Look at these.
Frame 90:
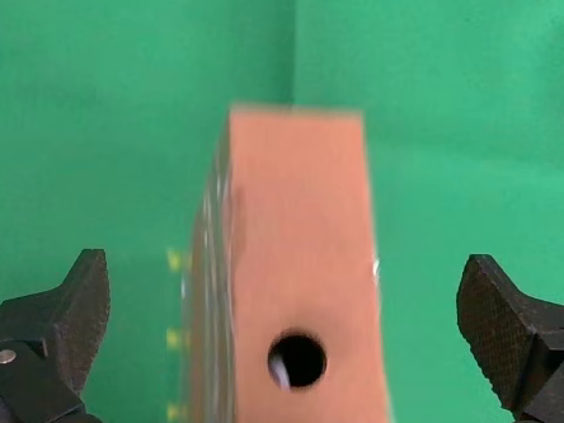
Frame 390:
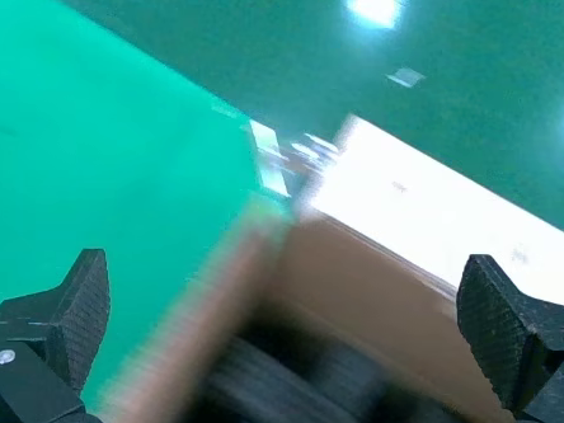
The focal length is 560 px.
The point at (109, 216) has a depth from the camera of 50 cm.
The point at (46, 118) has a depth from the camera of 53 cm.
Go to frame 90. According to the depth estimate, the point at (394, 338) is 44 cm from the camera.
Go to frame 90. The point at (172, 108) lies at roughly 48 cm from the camera.
